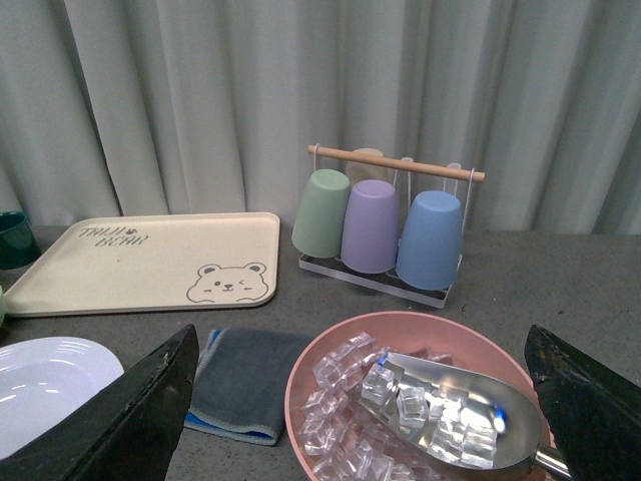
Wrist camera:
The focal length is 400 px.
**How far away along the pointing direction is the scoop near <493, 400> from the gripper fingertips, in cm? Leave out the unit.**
12.8

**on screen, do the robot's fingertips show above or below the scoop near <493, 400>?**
above

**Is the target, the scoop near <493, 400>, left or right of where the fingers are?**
right

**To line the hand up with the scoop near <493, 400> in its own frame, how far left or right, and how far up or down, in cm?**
right 12.4 and down 18.5

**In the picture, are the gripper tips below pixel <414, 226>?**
yes

